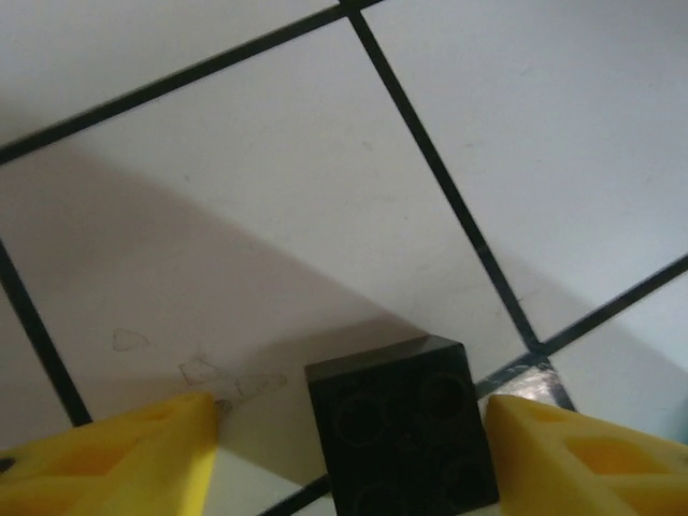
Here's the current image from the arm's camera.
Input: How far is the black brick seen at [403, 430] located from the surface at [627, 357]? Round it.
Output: 3in.
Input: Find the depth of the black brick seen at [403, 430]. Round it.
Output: 3in.
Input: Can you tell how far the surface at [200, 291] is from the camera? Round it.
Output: 4in.
